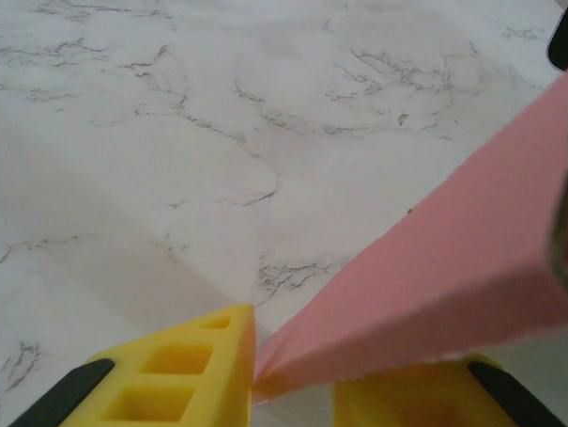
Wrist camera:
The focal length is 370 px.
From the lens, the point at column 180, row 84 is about 18.6 cm away.
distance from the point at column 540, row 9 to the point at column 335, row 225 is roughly 46.1 cm
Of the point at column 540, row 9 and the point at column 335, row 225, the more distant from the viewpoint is the point at column 540, row 9.
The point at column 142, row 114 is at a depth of 16.9 cm.
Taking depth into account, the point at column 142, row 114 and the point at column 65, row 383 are 13.6 cm apart.
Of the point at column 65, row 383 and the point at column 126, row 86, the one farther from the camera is the point at column 126, row 86.
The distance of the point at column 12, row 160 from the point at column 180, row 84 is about 8.3 cm.
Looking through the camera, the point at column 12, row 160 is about 14.0 cm away.
